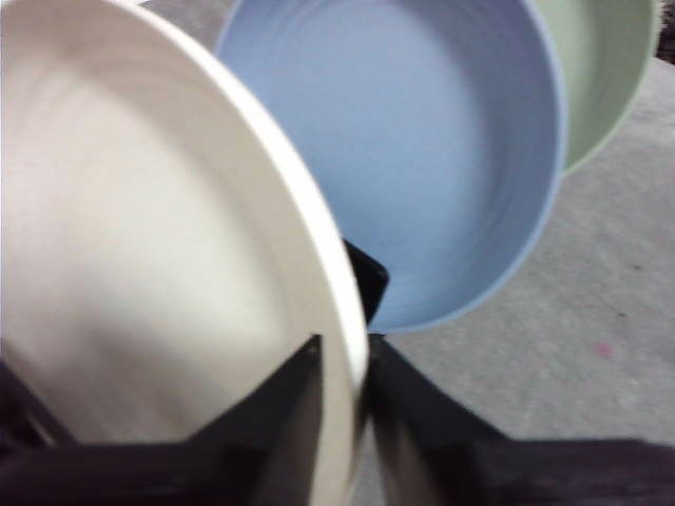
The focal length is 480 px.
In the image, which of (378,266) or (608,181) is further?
(608,181)

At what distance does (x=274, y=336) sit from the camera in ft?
0.529

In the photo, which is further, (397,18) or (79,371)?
(397,18)

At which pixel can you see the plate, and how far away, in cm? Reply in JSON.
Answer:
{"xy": [158, 264], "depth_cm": 17.8}

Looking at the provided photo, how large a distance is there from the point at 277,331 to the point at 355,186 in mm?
132

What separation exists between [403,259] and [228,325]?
118 millimetres

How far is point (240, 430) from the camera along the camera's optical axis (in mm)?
82

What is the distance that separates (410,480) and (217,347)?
105 millimetres

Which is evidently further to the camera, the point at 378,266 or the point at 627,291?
the point at 627,291

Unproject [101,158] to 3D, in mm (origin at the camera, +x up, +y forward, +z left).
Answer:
(36, 180, 91)

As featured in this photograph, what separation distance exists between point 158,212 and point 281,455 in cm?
11.8

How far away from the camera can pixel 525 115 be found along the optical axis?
20.9 centimetres

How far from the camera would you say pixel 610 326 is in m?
0.333

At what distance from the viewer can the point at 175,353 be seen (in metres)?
0.182

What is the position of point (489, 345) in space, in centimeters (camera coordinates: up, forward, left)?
(-6.0, 31.2, -9.4)

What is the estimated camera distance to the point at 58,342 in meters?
0.207

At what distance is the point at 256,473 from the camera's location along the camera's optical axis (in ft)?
0.230

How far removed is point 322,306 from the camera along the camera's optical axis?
13.9 centimetres
